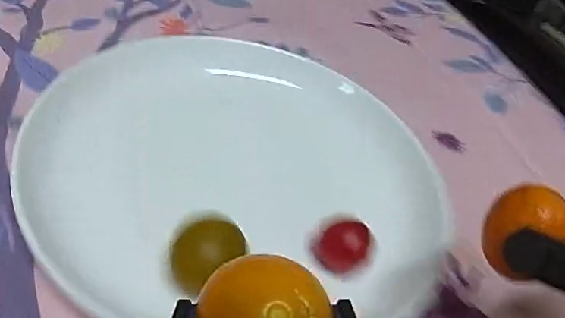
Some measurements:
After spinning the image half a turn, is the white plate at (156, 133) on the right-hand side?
yes
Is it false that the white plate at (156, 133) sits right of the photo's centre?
yes
